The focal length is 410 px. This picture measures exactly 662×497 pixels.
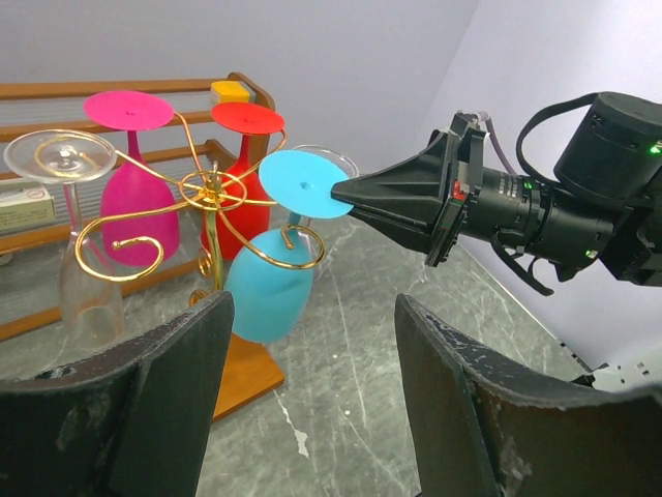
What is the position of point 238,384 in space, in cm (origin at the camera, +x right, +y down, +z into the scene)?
(-12.4, 18.1, 54.8)

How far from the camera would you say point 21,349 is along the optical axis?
20.37 inches

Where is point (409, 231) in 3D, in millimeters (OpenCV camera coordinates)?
(59, -15, 302)

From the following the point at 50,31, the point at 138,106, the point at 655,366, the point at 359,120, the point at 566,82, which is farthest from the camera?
the point at 359,120

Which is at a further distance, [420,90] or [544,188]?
[420,90]

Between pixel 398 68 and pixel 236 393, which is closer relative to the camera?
pixel 236 393

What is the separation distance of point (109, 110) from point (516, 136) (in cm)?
83.7

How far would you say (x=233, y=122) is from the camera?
0.40 meters

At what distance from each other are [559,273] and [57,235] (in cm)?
52.7

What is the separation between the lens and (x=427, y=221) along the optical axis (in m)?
0.29

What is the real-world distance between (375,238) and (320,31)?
44.6cm

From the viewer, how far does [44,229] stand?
472mm

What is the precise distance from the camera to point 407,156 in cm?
119.9

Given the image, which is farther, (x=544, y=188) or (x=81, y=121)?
(x=81, y=121)

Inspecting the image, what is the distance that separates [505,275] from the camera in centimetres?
97.7

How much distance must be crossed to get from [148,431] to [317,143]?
0.97 metres

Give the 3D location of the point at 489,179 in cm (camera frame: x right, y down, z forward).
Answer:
(12.0, -5.4, 30.3)

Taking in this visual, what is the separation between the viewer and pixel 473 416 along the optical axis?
7.7 centimetres

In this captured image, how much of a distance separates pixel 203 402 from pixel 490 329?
0.78m

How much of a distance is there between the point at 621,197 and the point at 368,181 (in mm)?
173

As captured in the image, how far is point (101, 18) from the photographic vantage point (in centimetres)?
61.7

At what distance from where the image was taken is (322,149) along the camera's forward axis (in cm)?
102.6

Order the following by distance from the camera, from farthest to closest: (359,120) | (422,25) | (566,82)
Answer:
(359,120)
(422,25)
(566,82)
